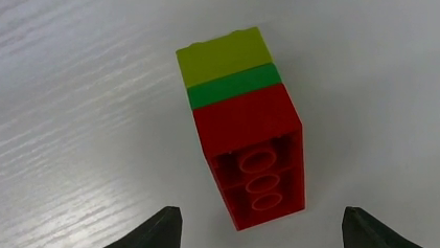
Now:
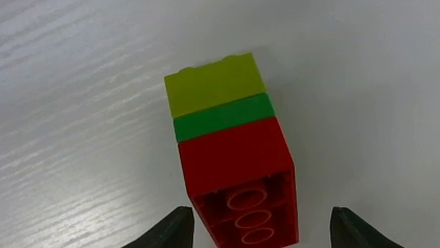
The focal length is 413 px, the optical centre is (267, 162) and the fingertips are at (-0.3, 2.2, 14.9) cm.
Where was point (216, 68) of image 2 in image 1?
[224, 42]
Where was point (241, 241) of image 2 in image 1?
[252, 206]
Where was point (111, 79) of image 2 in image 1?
[121, 58]
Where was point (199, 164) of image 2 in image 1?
[213, 128]
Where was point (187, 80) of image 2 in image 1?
[198, 53]
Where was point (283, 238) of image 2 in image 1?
[291, 204]
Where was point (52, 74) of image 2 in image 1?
[65, 55]
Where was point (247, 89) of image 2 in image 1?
[255, 60]
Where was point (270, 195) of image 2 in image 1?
[279, 158]
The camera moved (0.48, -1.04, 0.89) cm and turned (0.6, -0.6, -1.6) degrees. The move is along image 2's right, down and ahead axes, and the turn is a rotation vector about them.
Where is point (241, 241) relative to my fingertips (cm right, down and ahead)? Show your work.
Match in image 1: (252, 206)
Lens distortion: small
Corrected for the turn = (252, 206) rotated by (-0.6, 0.6, 1.6) degrees = (255, 210)
Disparity in y = 210 - 241 = -31 px
Pixels from centre = 210 - 162 = 48 px
Depth = (focal length * move down - pixels from centre * move ahead) / disparity = (413 * (-1.04) - 48 * 0.89) / (-31) = (-429.52 - 42.72) / (-31) = -472.24 / (-31) = 15.2 cm
Right of the camera = (x - centre x) * depth / focal length = (241 - 267) * 15.2 / 413 = -1.0 cm
Down from the camera = (y - centre y) * depth / focal length = (241 - 162) * 15.2 / 413 = 2.9 cm
From the fingertips = (right, down, depth) - fingertips = (-1.0, 2.9, 15.2) - (-0.3, 2.2, 14.9) = (-0.7, 0.7, 0.3) cm
Would the fingertips close on that exact spot? yes
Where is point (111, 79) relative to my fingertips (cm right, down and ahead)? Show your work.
Match in image 1: (121, 58)
Lens distortion: small
Corrected for the turn = (121, 58) rotated by (-0.6, 0.6, 1.6) degrees = (129, 59)
Disparity in y = 59 - 79 = -20 px
Pixels from centre = 59 - 162 = -103 px
Depth = (focal length * move down - pixels from centre * move ahead) / disparity = (413 * (-1.04) - (-103) * 0.89) / (-20) = (-429.52 - (-91.67)) / (-20) = -337.85 / (-20) = 16.9 cm
Right of the camera = (x - centre x) * depth / focal length = (111 - 267) * 16.9 / 413 = -6.4 cm
Down from the camera = (y - centre y) * depth / focal length = (79 - 162) * 16.9 / 413 = -3.4 cm
From the fingertips = (right, down, depth) - fingertips = (-6.4, -3.4, 16.9) - (-0.3, 2.2, 14.9) = (-6.1, -5.6, 2.0) cm
Would the fingertips close on that exact spot? no
